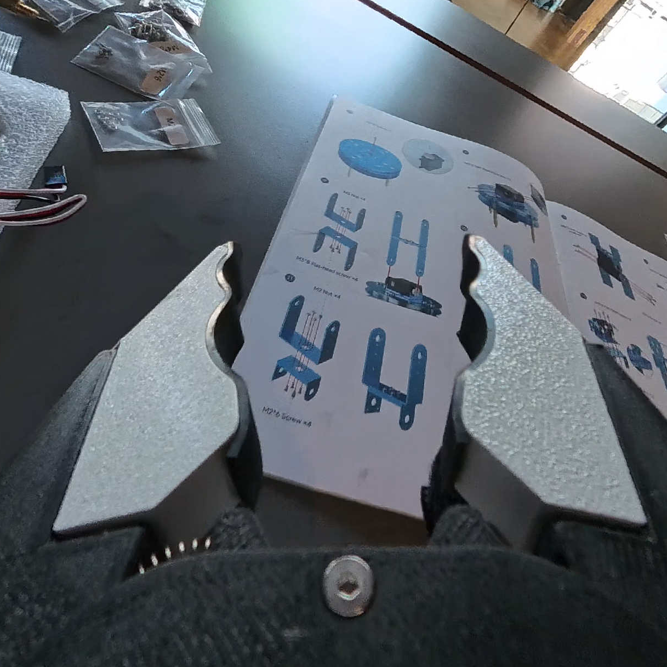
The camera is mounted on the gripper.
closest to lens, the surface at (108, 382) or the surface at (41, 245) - the surface at (108, 382)
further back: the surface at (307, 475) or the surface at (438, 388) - the surface at (438, 388)
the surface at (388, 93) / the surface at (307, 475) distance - 0.33 metres
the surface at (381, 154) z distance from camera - 0.30 metres
